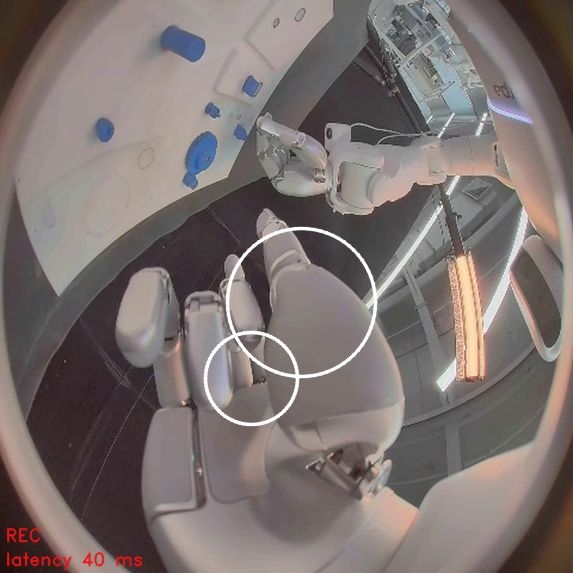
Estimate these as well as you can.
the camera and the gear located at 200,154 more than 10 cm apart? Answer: yes
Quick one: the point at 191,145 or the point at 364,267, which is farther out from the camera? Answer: the point at 364,267
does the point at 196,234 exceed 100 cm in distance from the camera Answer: no
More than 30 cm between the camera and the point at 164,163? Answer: no
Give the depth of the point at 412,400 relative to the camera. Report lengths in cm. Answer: 183.4 cm
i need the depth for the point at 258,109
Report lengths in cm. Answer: 25.7 cm
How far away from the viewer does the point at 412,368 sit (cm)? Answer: 199.2 cm
